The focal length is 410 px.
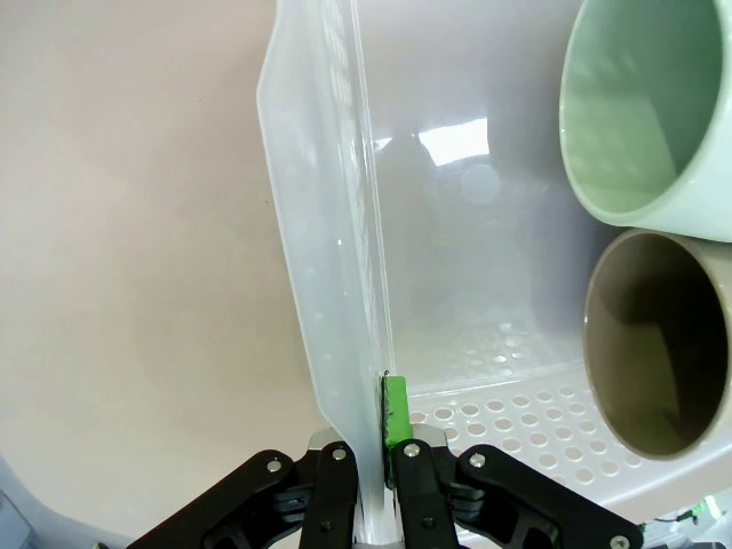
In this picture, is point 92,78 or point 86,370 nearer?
point 92,78

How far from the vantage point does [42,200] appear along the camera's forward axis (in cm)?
19.7

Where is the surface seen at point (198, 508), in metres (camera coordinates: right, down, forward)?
(-0.039, 0.056, 0.087)

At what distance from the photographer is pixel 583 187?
156mm

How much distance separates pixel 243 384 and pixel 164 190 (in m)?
0.13

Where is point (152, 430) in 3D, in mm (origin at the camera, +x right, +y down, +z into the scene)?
(-148, 107, 263)

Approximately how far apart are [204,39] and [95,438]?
0.29 m

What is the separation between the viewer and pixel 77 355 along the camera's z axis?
0.783 ft

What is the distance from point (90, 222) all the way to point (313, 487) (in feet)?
0.65

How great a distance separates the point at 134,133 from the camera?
0.610 feet

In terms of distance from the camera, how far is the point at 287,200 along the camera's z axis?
81 mm

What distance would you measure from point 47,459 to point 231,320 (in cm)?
26.3

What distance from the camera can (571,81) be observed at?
16.6cm

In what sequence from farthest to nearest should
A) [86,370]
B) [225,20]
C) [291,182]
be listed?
[86,370]
[225,20]
[291,182]

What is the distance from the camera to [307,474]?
0.337 ft

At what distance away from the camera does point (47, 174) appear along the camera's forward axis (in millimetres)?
191

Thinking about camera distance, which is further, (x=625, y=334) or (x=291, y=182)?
(x=625, y=334)

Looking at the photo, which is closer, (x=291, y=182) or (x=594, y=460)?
(x=291, y=182)

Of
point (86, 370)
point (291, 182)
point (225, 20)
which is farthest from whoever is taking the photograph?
point (86, 370)

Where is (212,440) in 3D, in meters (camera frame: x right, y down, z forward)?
(-0.102, 0.110, 0.265)

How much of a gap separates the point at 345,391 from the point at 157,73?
18.3 cm

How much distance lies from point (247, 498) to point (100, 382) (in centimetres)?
22.0

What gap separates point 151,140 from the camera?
0.19 metres
